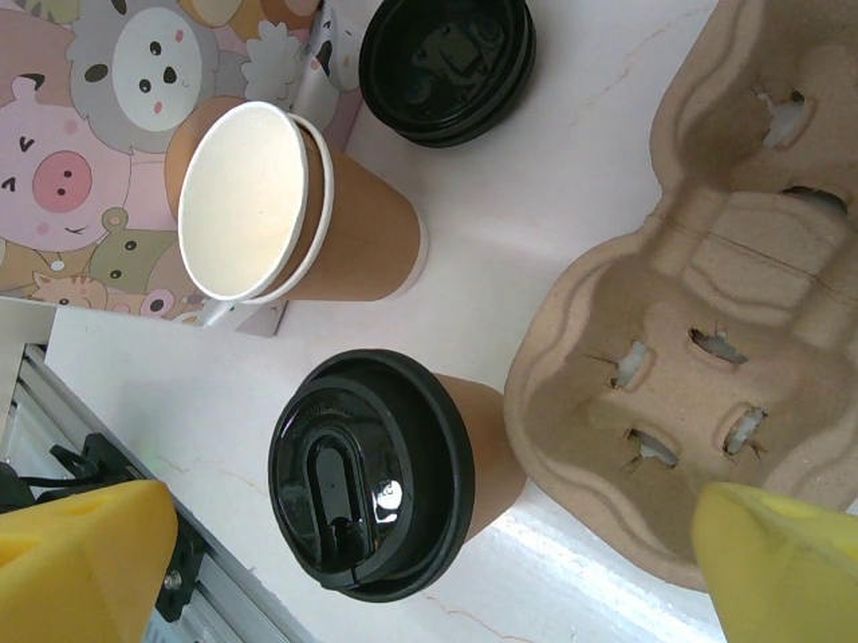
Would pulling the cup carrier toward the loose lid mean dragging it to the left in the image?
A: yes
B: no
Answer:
A
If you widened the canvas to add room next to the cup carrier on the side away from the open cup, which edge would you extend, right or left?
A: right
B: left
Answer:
A
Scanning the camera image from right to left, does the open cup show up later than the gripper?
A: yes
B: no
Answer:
A
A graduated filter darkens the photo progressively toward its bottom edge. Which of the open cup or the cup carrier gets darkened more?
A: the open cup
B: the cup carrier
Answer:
B
